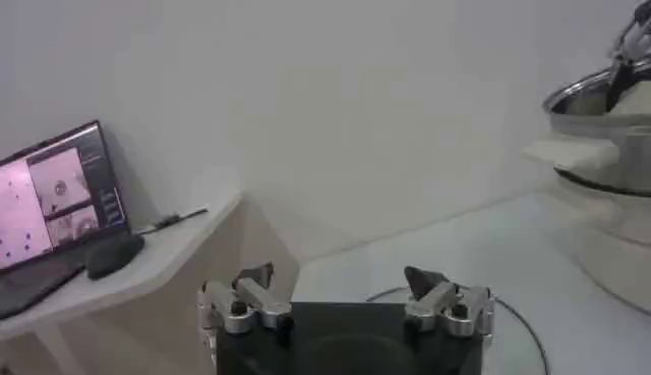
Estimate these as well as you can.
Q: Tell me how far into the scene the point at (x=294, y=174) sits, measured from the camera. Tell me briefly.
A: 709 mm, roughly.
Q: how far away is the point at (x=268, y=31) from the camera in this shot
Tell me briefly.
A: Maybe 618 mm.
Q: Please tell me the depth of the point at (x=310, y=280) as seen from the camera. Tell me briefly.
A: 695 mm, roughly.
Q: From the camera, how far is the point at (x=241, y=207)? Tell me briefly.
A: About 746 mm from the camera.
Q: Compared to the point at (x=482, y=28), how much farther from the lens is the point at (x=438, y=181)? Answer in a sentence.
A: The point at (x=438, y=181) sits 100 mm further back.
